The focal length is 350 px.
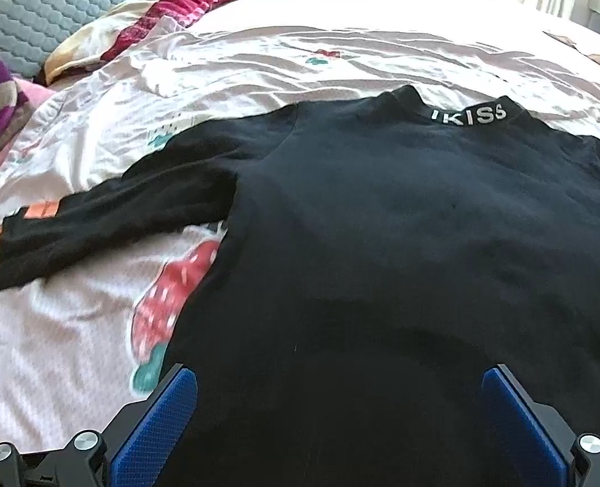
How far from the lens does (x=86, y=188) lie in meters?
0.326

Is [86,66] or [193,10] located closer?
[86,66]

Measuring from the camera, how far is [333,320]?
0.182 metres

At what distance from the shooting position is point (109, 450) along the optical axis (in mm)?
65

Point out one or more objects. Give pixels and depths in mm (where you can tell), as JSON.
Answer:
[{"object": "bed sheet", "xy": [27, 366]}, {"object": "black sweatshirt", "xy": [428, 276], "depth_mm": 200}]

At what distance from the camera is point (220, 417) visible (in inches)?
5.84

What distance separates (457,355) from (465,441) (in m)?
0.047

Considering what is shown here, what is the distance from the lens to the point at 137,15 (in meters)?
0.721

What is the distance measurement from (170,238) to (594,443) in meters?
0.259

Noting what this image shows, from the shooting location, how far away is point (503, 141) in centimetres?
31.2

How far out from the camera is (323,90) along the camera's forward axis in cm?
39.3

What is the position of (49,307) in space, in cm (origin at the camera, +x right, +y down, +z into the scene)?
(-19.2, 4.3, 21.0)

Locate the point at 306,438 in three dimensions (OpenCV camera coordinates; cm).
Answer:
(0.1, 8.9, 14.2)

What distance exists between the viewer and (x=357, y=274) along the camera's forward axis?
203 millimetres

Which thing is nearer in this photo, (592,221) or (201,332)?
(201,332)

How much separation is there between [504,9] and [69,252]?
1.541m

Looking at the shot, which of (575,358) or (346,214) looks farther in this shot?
(346,214)

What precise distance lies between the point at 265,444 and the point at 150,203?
19.8 centimetres
